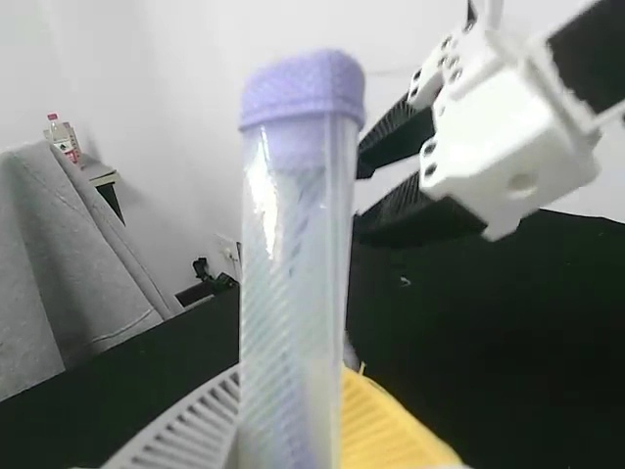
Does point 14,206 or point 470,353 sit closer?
point 470,353

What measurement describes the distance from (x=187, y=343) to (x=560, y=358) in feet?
1.215

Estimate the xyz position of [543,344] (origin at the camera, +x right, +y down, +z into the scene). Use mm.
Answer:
(215, 102, 425)

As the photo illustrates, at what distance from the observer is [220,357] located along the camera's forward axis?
0.468m

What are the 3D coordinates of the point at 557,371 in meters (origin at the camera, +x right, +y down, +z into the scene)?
(0.213, 0.119, 0.394)

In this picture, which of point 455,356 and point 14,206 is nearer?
point 455,356

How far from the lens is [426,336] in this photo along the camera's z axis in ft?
1.488

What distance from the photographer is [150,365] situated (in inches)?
18.45

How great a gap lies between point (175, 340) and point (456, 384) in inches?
11.72

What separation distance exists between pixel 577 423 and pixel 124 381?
0.408m

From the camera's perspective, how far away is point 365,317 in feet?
1.626

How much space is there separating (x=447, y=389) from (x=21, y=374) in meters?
0.587

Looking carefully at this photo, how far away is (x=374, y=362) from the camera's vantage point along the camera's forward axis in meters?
0.435

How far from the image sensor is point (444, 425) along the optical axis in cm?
36.4

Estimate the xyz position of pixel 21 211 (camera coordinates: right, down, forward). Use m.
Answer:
(-0.399, -0.031, 0.603)

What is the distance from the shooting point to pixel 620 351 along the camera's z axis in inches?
15.92

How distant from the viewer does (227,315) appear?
0.530 metres

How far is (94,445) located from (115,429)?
0.067 ft

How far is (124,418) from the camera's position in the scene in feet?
1.349

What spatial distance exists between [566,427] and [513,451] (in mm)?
49
